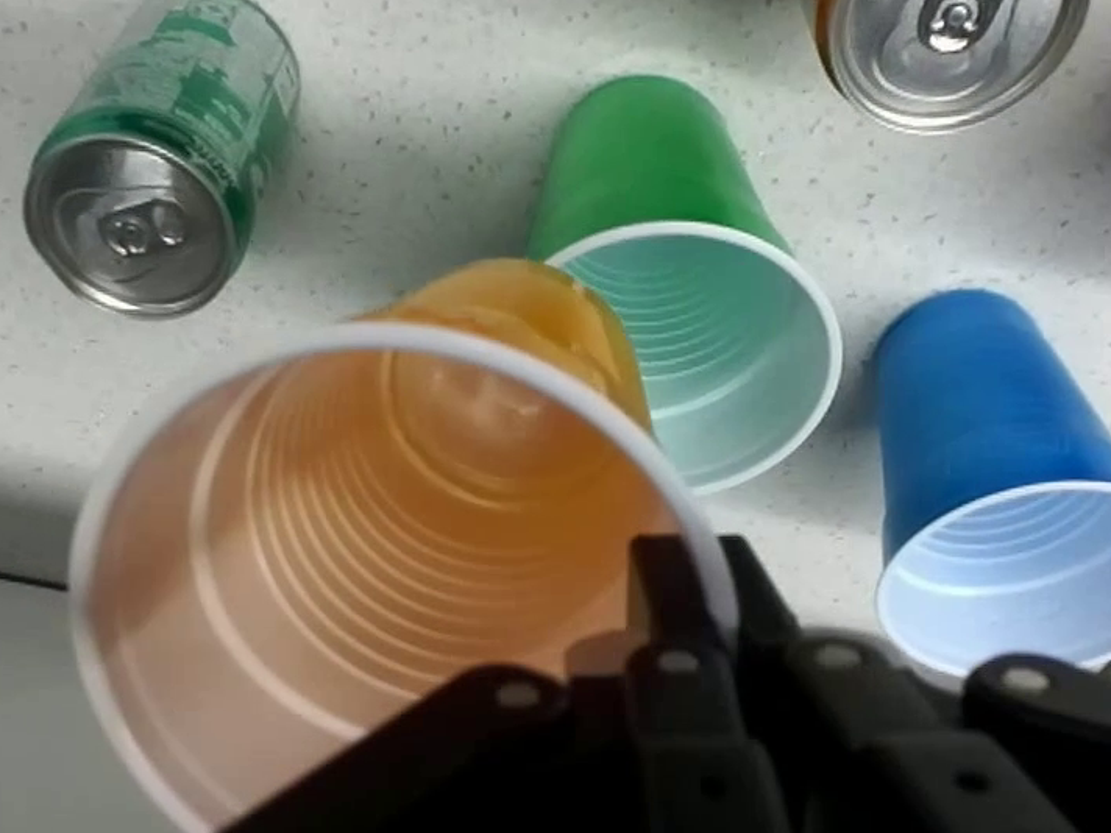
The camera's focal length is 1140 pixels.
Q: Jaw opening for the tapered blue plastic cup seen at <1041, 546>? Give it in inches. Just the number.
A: 3.3
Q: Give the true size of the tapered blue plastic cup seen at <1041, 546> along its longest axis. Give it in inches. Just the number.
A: 5.0
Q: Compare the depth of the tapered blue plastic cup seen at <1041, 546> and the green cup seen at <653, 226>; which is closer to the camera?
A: green cup
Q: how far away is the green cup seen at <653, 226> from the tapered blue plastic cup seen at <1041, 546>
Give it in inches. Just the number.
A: 7.8
